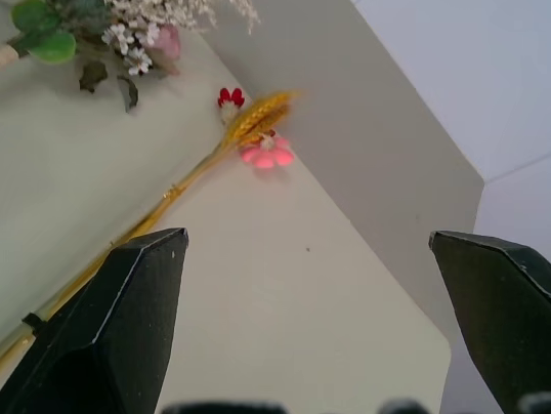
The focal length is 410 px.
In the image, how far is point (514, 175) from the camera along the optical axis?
739mm

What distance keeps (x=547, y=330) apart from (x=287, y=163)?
33.8cm

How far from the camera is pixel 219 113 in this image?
380 mm

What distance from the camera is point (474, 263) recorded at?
0.085m

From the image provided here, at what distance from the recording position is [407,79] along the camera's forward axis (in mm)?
740

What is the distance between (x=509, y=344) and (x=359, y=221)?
39.1cm

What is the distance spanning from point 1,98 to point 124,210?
10.1 cm

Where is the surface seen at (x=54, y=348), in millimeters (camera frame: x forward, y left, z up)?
(58, 32, -21)

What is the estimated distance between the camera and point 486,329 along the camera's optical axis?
8.0cm

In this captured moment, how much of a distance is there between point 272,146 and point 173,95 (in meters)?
0.097

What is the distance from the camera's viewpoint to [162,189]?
0.301 meters

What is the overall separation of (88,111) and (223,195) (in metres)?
0.120

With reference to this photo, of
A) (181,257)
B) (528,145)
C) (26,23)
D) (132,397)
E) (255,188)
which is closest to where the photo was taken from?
(132,397)

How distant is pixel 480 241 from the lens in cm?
8.5

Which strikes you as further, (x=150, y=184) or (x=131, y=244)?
(x=150, y=184)

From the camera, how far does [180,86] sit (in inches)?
14.22

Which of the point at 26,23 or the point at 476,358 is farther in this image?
the point at 26,23

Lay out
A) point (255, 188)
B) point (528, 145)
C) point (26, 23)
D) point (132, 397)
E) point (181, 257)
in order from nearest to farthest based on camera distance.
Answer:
1. point (132, 397)
2. point (181, 257)
3. point (26, 23)
4. point (255, 188)
5. point (528, 145)

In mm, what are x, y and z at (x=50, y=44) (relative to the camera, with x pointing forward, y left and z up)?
(233, 131, 95)

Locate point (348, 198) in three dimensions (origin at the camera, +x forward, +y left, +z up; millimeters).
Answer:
(465, -84, 10)

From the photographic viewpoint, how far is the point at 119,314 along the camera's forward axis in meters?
0.064

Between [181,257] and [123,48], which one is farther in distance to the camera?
[123,48]
